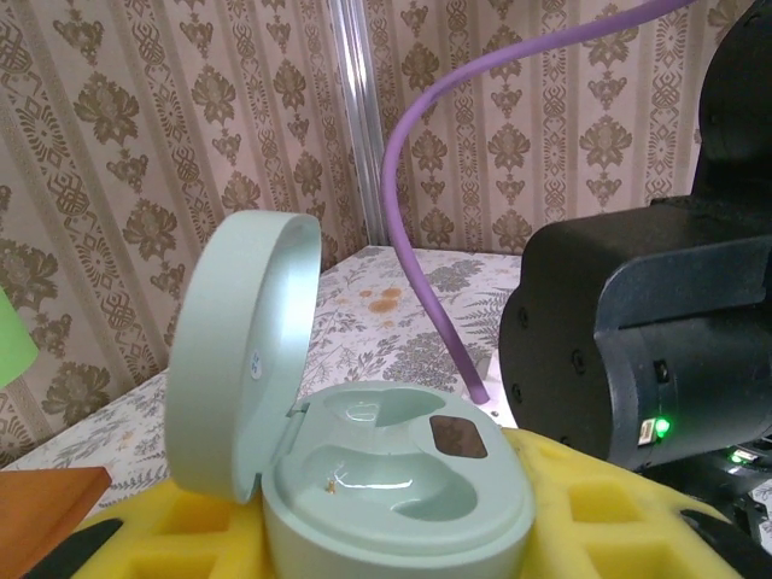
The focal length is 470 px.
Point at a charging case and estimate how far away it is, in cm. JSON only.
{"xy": [387, 479], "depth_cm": 7.3}
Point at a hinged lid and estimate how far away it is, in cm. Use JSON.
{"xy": [245, 325], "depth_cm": 5.8}
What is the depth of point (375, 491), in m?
0.072
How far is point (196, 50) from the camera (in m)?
0.577
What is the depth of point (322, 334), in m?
0.591
